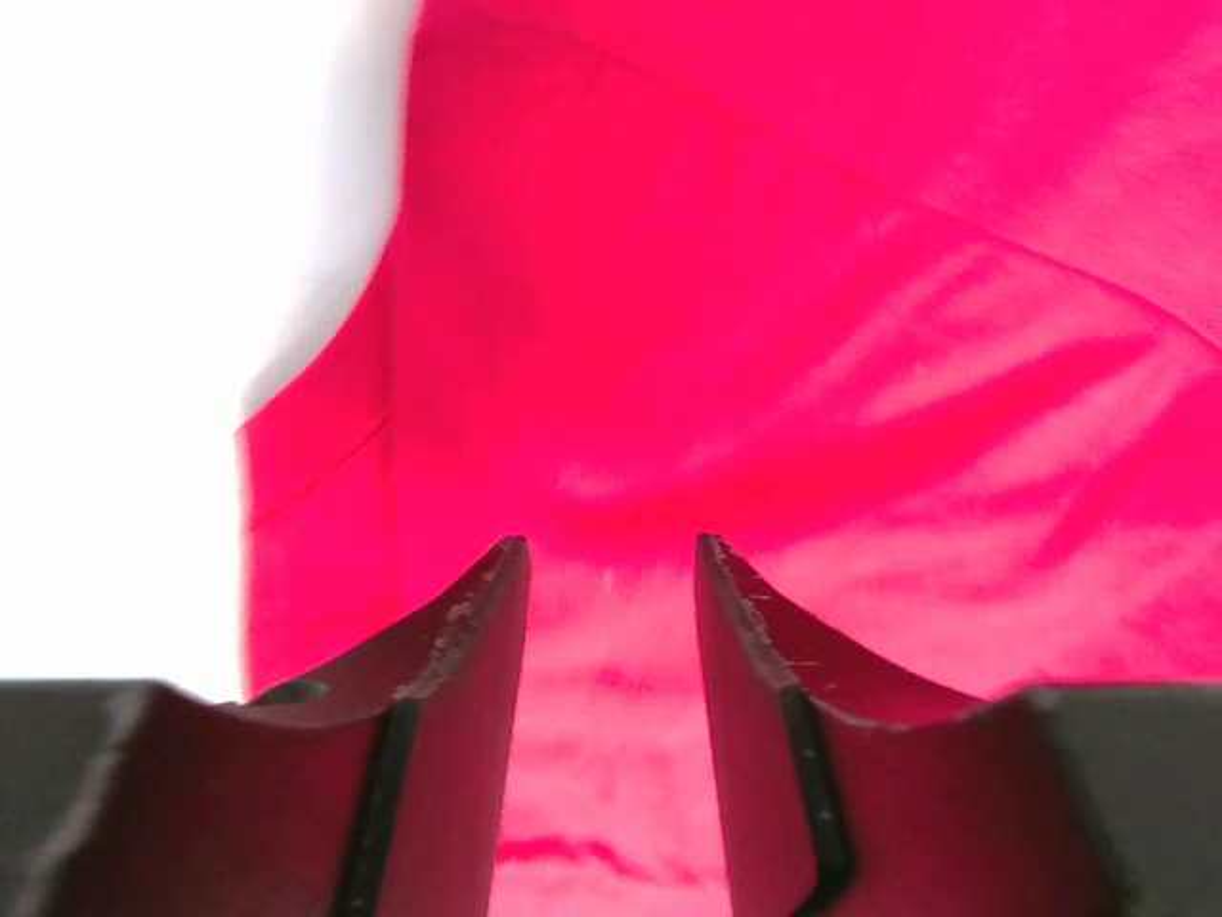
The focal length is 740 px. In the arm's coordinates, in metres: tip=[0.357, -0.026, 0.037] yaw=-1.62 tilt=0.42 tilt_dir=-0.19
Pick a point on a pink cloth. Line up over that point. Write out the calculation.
Pink cloth: at (837, 287)
Where the gripper would land: (600, 503)
Error right in the image: about 0.047 m
Error up in the image: about 0.048 m
Image right, in the arm's axes = (cos(yaw), sin(yaw)) = (cos(-1.62), sin(-1.62)) = (-0.049, -0.999)
Image up, in the arm's axes = (-sin(yaw), cos(yaw)) = (0.999, -0.049)
Move = error right * image right + error up * image up = 0.047 * (-0.049, -0.999) + 0.048 * (0.999, -0.049) = (0.046, -0.049) m
New position = tip + move = (0.357, -0.026) + (0.046, -0.049) = (0.403, -0.075) m
Distance to move = sqrt(0.046^2 + (-0.049)^2) = 0.067 m
Lined up already (within 0.02 m)? 0.067 >= 0.02, so no
